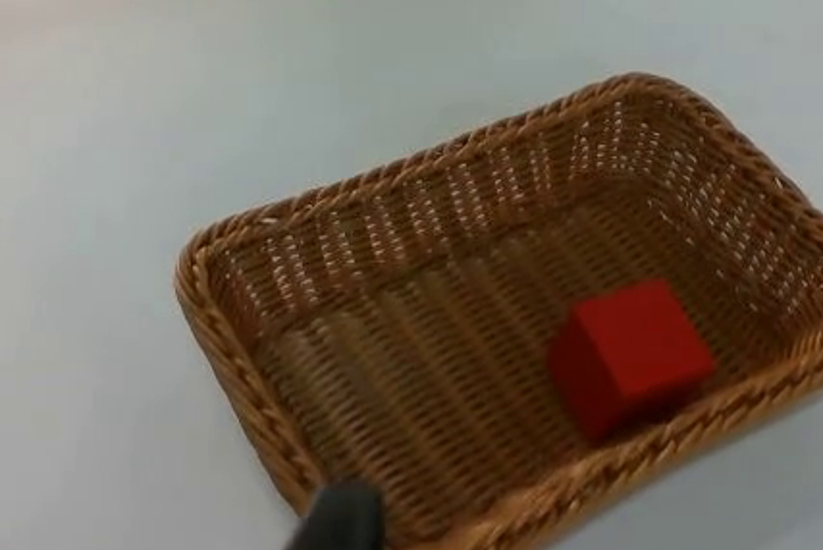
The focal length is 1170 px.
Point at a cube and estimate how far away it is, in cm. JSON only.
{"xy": [625, 357], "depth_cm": 50.0}
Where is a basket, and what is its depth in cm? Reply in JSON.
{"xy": [376, 313], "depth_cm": 57.0}
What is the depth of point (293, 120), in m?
0.660
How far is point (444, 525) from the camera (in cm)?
50.2
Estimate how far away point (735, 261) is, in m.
0.601
